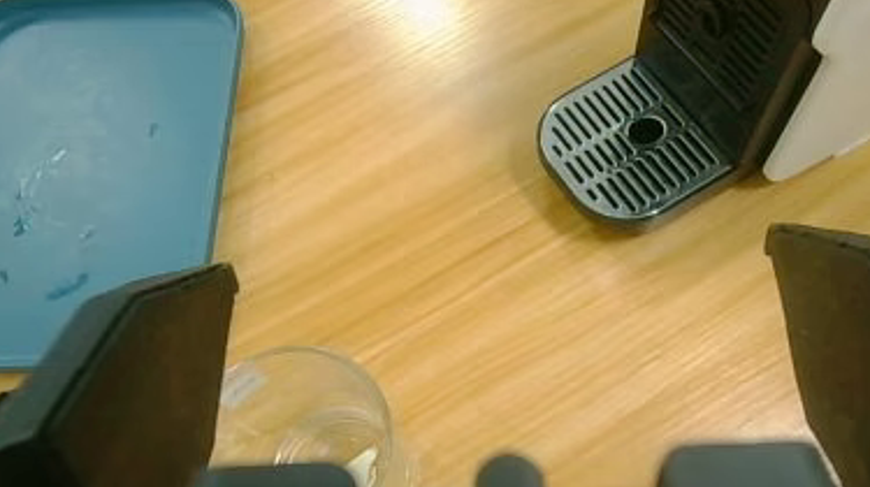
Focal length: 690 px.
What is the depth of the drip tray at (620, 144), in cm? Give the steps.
Real size ≈ 8.4 cm
Opposite edges: (572, 90), (677, 208)
Apparent size = √((677 − 572)² + (208 − 90)²) = 158 px
Distance = focal length × real size ÷ apparent size = 690 × 8.4 ÷ 158 = 36.7 cm
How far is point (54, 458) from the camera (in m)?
0.07
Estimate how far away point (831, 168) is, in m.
0.36
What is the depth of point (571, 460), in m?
0.31
